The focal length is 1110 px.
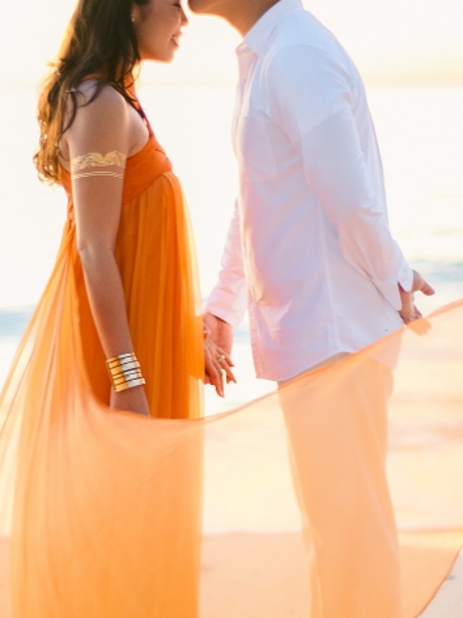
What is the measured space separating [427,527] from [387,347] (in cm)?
40

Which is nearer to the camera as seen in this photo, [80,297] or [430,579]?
[430,579]

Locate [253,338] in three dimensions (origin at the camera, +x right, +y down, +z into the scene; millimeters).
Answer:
(57, 78, 2954)

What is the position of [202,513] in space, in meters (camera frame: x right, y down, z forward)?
(-0.07, 0.46, 2.51)

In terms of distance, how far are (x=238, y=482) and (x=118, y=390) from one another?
0.41m

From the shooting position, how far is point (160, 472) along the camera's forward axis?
8.22 feet

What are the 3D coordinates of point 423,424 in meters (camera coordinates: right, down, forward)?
(0.42, 0.25, 2.41)

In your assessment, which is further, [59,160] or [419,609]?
[59,160]

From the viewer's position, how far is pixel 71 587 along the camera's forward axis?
254 centimetres

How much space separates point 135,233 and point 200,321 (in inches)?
12.4

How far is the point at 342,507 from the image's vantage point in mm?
2405

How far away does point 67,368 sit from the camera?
9.05ft

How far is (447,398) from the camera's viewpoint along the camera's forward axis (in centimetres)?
241

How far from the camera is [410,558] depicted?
7.65ft

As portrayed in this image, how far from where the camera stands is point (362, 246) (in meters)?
2.75

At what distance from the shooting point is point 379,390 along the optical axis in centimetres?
246

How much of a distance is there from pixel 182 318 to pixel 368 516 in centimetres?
77

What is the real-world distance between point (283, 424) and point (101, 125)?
81 cm

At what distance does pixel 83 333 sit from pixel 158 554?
0.63 metres

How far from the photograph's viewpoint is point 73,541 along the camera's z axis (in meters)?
2.55
